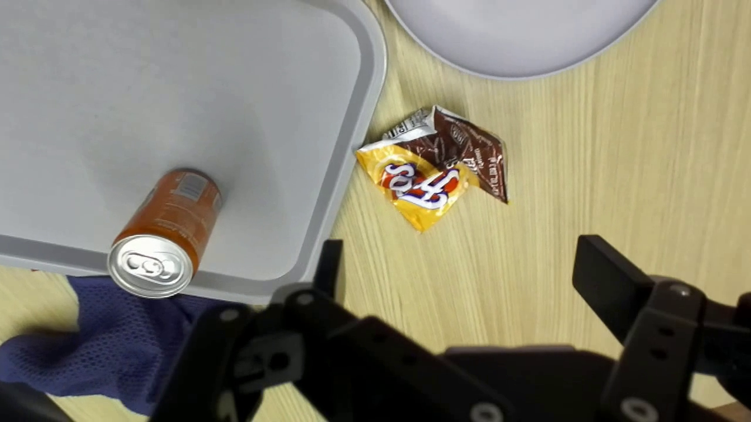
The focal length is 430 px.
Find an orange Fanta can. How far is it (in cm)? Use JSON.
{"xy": [168, 214], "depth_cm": 30.3}
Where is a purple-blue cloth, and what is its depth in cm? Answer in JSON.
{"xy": [117, 346], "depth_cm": 39.2}
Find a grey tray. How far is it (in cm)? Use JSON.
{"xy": [263, 116], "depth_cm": 35.7}
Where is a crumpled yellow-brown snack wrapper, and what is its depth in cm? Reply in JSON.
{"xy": [405, 187], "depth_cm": 36.7}
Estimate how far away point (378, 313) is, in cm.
48.7
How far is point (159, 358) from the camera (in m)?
0.403
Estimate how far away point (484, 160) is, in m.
0.353
